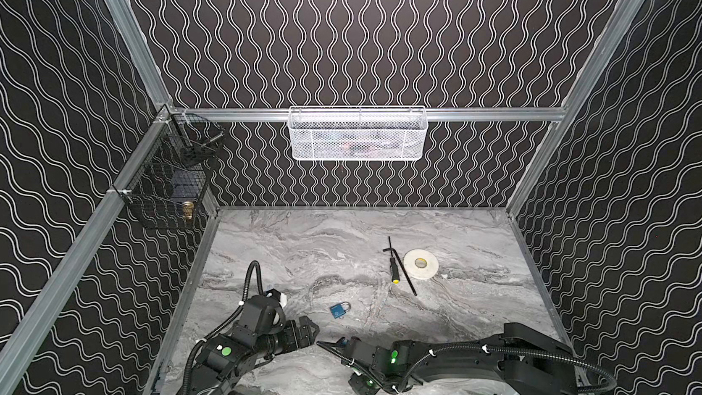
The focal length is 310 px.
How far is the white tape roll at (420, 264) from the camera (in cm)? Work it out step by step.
Edges: (408, 251), (433, 276)
Actual span ≈ 11.9 cm
Apparent span = sqrt((433 - 408)^2 + (276 - 251)^2) = 35 px
Distance from the camera = focal length * actual span / apparent span = 310 * 11.9 / 35 = 105.4 cm
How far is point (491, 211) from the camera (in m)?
1.22
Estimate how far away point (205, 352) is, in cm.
53.7
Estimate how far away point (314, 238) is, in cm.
113.6
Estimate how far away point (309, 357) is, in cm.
87.2
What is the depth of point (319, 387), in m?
0.82
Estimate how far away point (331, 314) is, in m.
0.95
